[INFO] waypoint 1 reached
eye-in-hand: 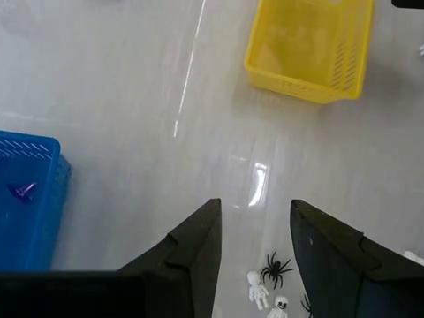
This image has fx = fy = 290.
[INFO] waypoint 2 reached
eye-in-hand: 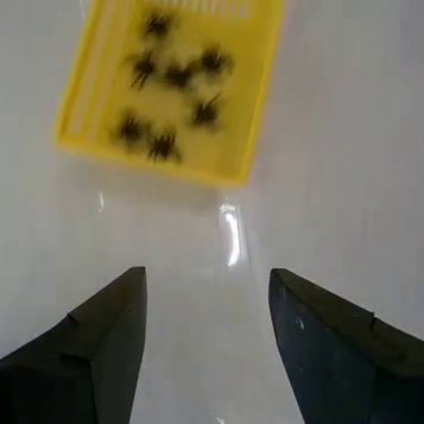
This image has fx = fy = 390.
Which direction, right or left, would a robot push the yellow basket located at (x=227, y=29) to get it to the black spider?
Left.
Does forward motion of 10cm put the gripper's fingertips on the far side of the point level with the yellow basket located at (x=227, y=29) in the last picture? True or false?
False.
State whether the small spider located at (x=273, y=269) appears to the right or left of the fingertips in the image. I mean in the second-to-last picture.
Right.
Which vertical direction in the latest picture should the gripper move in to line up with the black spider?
Up.
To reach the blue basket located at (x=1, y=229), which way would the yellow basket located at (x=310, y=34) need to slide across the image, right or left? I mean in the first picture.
Left.
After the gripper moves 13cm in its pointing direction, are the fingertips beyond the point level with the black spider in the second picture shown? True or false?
False.
